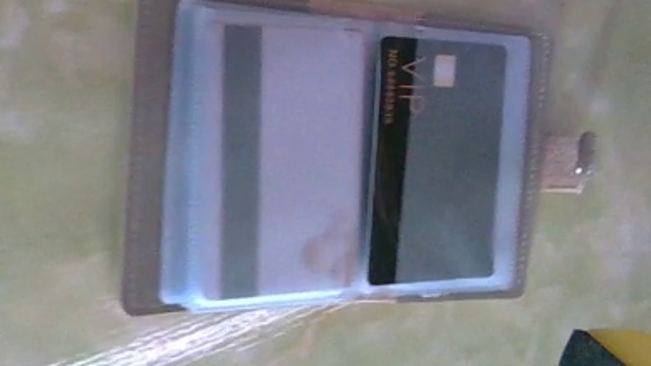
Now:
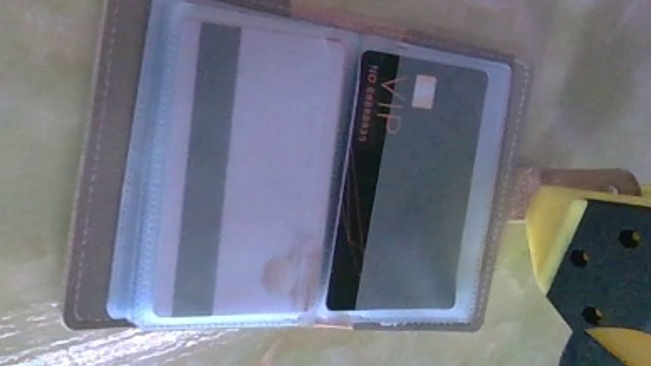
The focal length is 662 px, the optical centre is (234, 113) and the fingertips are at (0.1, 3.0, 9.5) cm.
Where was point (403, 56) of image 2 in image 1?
[420, 38]
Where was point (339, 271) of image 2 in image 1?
[377, 247]
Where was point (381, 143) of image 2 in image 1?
[407, 123]
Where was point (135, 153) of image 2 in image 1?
[172, 152]
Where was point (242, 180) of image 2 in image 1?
[276, 168]
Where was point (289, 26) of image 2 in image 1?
[307, 20]
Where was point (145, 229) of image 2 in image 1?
[188, 220]
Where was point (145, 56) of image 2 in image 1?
[174, 61]
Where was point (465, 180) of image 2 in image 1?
[493, 152]
